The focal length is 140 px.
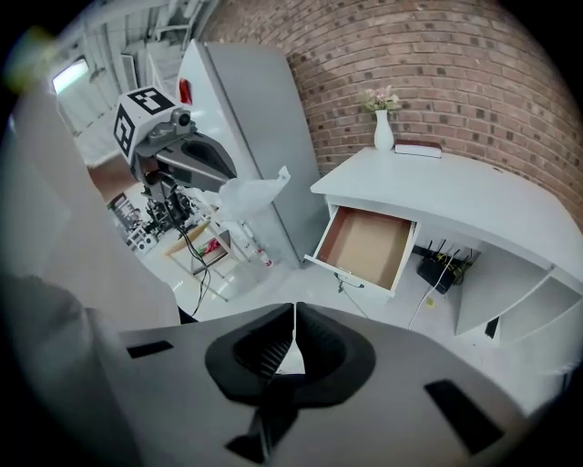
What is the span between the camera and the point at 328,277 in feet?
3.673

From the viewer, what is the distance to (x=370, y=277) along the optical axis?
498mm

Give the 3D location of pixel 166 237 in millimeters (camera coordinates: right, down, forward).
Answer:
(-3428, 141, 2960)

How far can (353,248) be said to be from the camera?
0.593 metres

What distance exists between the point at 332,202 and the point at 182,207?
300.2 centimetres

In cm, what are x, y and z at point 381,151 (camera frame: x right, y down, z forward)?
(50.8, -46.4, 65.0)

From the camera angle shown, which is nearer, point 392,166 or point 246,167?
point 392,166

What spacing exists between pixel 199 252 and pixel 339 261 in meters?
1.195

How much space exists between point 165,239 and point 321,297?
409.3 cm

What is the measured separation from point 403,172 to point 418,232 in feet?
0.764

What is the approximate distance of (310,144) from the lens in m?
0.965

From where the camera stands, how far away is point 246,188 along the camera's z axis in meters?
0.163

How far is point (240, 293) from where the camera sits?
125.1cm

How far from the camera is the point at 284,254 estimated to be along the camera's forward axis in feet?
4.080

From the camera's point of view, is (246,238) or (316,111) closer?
(316,111)

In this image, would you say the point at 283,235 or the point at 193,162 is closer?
the point at 193,162

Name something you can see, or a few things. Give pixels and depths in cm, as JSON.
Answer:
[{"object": "bag", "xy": [250, 196], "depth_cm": 16.5}, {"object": "vase", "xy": [383, 128], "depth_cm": 57.8}, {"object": "open drawer", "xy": [365, 244], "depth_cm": 56.6}]

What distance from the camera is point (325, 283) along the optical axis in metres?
1.090
